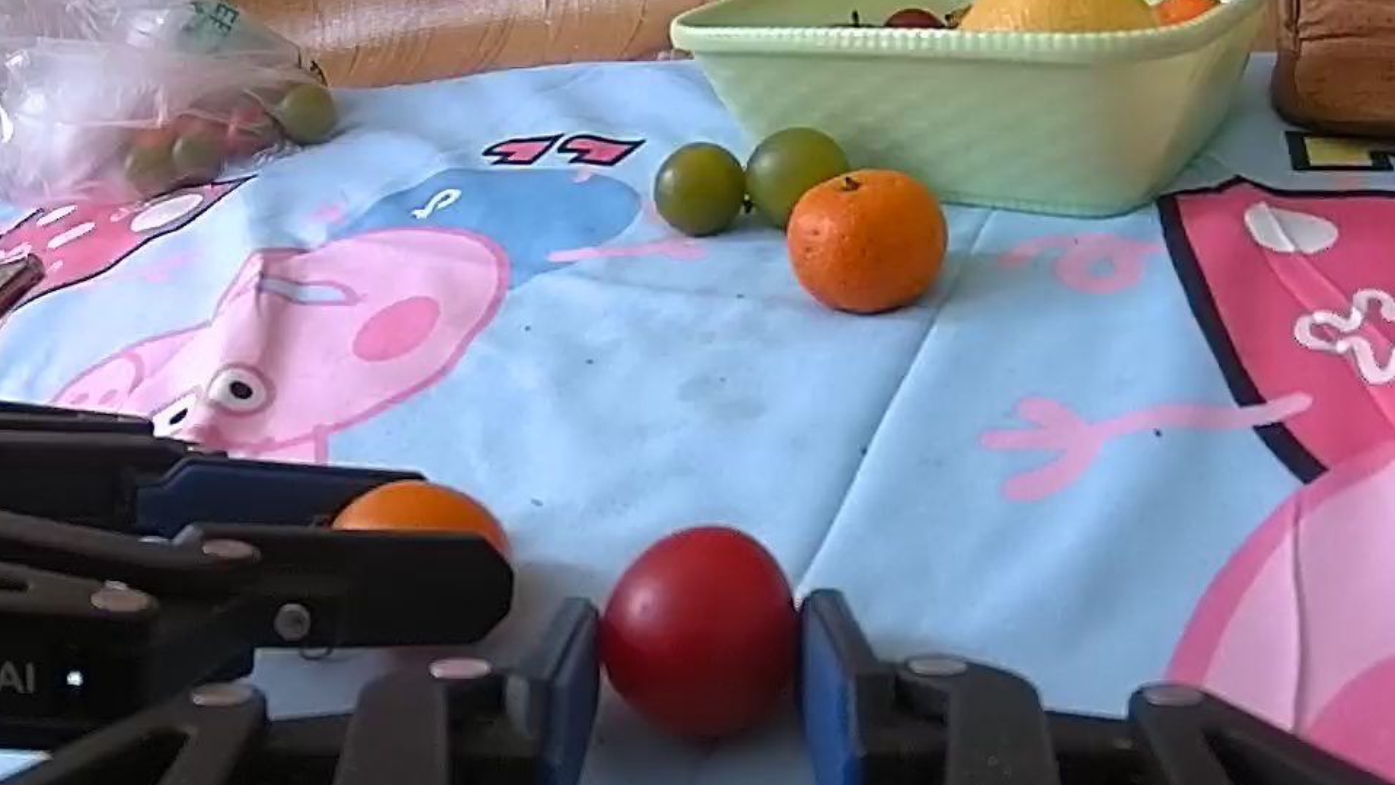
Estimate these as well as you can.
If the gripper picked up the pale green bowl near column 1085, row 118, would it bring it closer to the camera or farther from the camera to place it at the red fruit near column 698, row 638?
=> closer
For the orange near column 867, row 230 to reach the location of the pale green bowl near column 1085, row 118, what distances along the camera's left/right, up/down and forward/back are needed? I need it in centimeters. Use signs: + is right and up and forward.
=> 6.1, 3.2, 1.4
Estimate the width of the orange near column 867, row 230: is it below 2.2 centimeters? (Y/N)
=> N
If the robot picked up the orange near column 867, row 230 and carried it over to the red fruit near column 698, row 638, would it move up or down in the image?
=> down
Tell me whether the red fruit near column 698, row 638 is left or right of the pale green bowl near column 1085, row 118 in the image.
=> left
